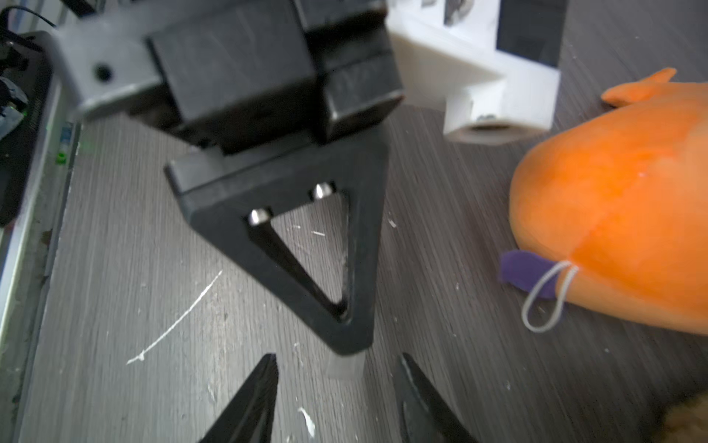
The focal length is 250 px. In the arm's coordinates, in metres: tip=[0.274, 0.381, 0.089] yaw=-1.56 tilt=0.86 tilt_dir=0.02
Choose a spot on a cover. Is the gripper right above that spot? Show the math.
Cover: at (345, 369)
Spot straight below the gripper: (342, 364)
Error right in the image ≈ 0.001 m
Error up in the image ≈ -0.009 m
Image right, in the arm's axes = (cos(yaw), sin(yaw)) = (cos(-1.56), sin(-1.56)) = (0.011, -1.000)
Image up, in the arm's axes = (-sin(yaw), cos(yaw)) = (1.000, 0.011)
Move = error right · image right + error up · image up = 0.001 · (0.011, -1.000) + (-0.009) · (1.000, 0.011) = (-0.009, -0.001) m
Target = tip + move = (0.274, 0.381) + (-0.009, -0.001) = (0.265, 0.380) m
Length of the move = √((-0.009)² + (-0.001)²) = 0.009 m
Lined up (within 0.02 m)? 0.009 < 0.02, so yes
